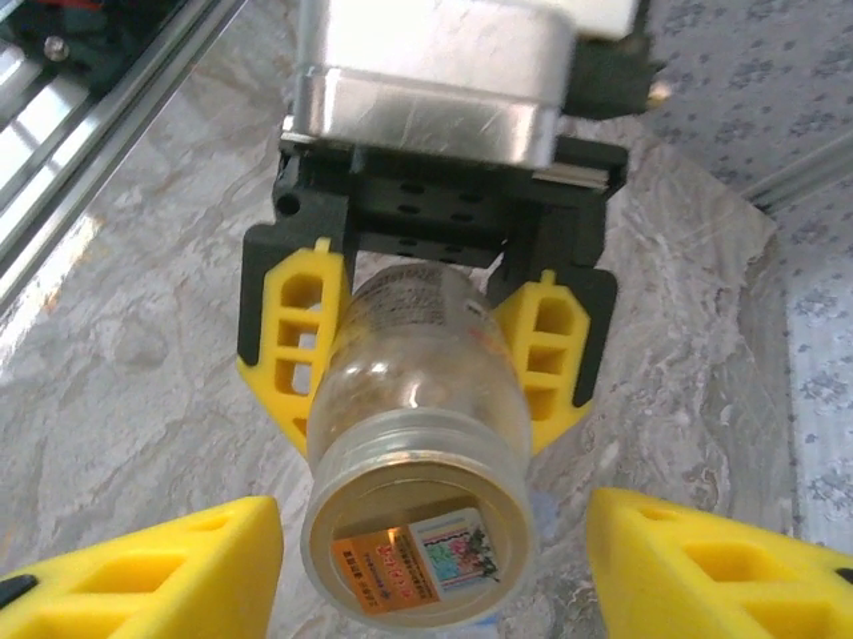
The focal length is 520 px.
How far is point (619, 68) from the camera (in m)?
0.085
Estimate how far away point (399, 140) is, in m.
0.078
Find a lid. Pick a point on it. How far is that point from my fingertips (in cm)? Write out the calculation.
Where the fingertips would meet: at (434, 516), depth ≈ 9.3 cm
Lid: at (419, 539), depth ≈ 8.7 cm
Ahead = object depth − fingertip depth = 8.7 − 9.3 = -0.6 cm
Right of the fingertips ≈ -0.3 cm
Down from the fingertips ≈ 0.2 cm
Total distance = √(ahead² + right² + down²) = √((-0.6)² + (-0.3)² + 0.2²) = 0.7 cm
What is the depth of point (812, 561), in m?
0.064
